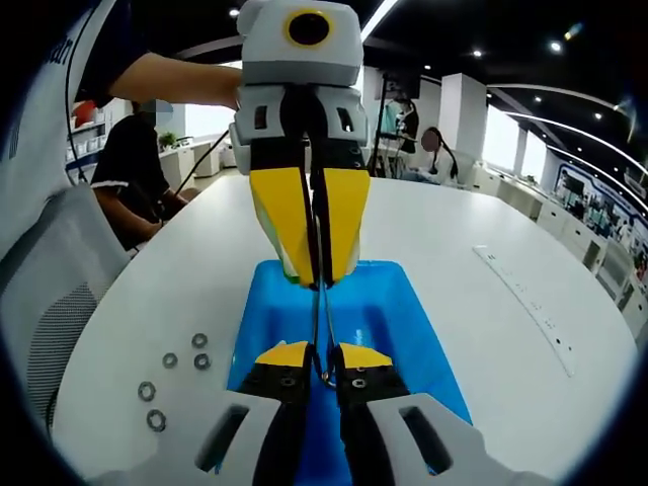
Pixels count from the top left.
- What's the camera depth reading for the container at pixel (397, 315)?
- 6.5 inches
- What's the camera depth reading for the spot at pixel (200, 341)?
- 5.9 inches
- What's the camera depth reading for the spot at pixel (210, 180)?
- 130.4 inches
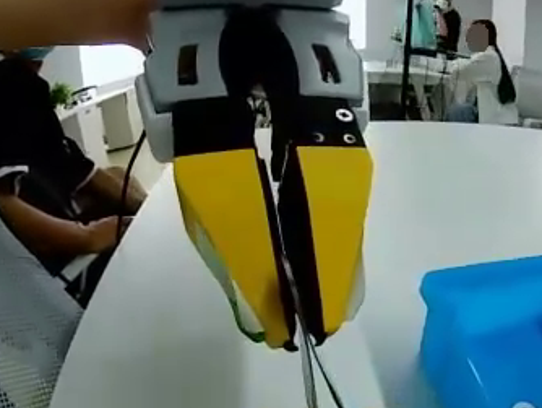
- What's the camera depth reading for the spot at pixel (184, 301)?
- 9.5 inches
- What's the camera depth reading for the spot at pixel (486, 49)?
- 63.5 inches
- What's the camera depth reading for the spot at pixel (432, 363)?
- 5.9 inches
